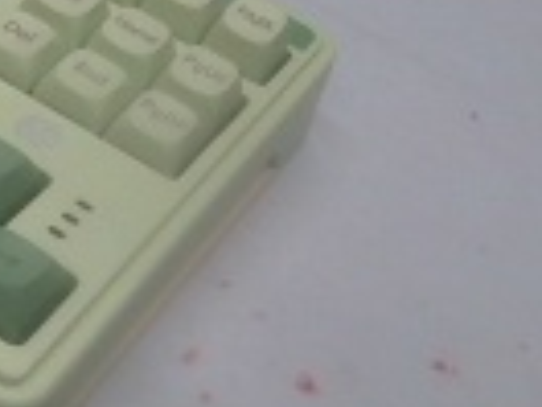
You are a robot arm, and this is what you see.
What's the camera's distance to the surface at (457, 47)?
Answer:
35.8 cm
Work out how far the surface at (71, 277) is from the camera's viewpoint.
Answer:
16.3 cm
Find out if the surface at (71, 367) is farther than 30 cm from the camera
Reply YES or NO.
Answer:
NO
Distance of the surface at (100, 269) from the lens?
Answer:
16.8 cm
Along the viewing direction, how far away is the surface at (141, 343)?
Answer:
19.0 cm
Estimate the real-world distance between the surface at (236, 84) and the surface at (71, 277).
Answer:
7.0 cm
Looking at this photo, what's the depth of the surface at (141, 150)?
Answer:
19.3 cm
